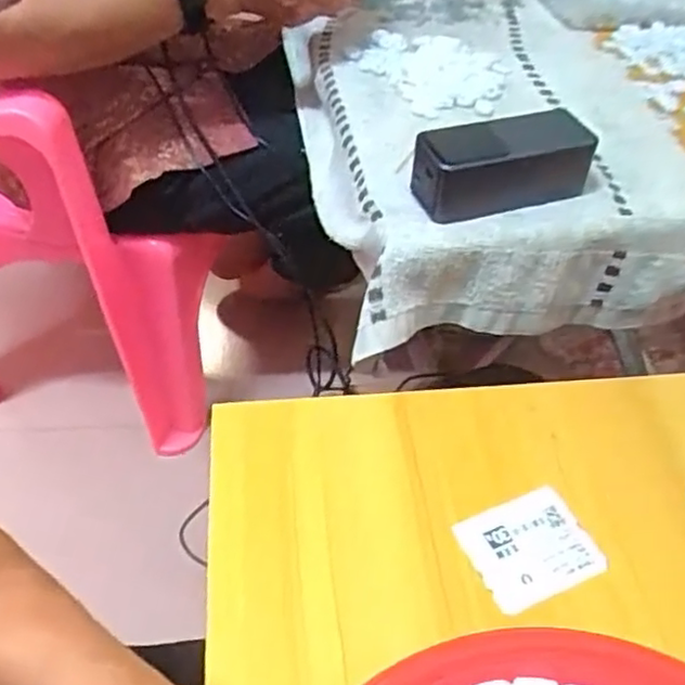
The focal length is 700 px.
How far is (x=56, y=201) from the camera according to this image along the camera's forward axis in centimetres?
69.0

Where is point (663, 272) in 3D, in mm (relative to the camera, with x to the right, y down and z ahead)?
(243, -53, 530)

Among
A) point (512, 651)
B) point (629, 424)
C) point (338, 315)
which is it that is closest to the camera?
point (512, 651)

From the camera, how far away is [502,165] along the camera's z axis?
1.604 feet

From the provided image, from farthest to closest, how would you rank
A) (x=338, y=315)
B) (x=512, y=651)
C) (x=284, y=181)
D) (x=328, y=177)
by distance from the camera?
(x=338, y=315), (x=284, y=181), (x=328, y=177), (x=512, y=651)

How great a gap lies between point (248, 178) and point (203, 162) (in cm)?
4.7

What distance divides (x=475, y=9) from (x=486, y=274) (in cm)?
36.7

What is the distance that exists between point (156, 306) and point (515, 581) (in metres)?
0.635

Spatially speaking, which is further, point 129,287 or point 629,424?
point 129,287

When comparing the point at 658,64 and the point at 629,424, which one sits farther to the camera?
the point at 658,64

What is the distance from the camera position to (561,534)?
339 mm

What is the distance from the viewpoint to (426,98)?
61.4 cm

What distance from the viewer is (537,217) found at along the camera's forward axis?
51.0cm

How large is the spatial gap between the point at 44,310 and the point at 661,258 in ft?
3.602

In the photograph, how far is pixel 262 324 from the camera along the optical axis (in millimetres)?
1135

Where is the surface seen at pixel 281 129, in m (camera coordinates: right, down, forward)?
(-0.065, -0.227, 0.747)

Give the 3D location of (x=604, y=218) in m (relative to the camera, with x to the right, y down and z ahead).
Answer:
(0.187, -0.089, 0.501)

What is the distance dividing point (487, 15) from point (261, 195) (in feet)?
0.966

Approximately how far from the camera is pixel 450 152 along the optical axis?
498mm

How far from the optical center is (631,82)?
627 mm

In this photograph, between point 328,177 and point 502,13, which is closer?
point 328,177

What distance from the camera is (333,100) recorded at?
629 mm

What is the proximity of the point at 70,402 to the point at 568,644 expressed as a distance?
0.845 meters
